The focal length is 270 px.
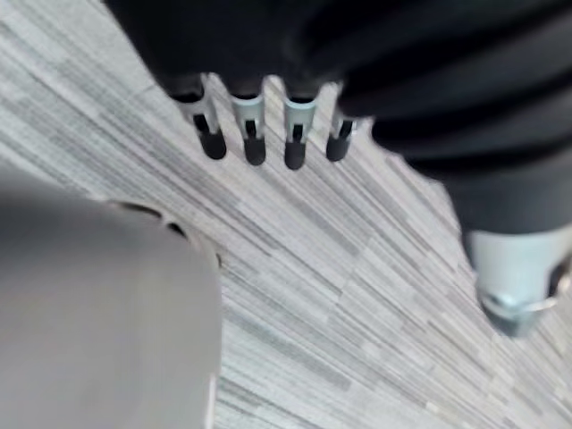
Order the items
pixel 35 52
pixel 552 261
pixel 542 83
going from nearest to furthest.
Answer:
pixel 542 83
pixel 552 261
pixel 35 52

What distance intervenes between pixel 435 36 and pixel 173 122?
570 mm

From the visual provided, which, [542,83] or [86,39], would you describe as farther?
[86,39]

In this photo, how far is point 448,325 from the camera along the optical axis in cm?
89.2

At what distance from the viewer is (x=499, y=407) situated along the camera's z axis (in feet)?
3.22

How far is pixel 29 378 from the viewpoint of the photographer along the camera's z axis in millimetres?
132

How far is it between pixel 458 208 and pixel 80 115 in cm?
61.4

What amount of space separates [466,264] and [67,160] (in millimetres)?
1169

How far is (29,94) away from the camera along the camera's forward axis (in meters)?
0.46

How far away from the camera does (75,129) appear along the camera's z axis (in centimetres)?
48.3

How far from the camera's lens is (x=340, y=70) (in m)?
0.11

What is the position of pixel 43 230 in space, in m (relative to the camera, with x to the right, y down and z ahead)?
(-0.156, 0.004, 0.169)

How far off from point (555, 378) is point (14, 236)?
1.87m

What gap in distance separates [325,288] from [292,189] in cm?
26.8

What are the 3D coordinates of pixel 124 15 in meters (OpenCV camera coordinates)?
(-0.066, -0.082, 0.106)

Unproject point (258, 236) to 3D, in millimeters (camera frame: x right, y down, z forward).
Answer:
(-76, 29, 618)

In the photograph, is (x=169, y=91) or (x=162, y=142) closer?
(x=169, y=91)

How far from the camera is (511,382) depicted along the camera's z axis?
1.03 meters

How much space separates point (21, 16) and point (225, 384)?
2.585ft

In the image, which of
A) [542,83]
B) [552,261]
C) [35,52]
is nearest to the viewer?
[542,83]

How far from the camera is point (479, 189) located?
12.6cm

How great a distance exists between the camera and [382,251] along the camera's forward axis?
79.1cm

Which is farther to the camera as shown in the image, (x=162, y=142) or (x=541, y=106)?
(x=162, y=142)
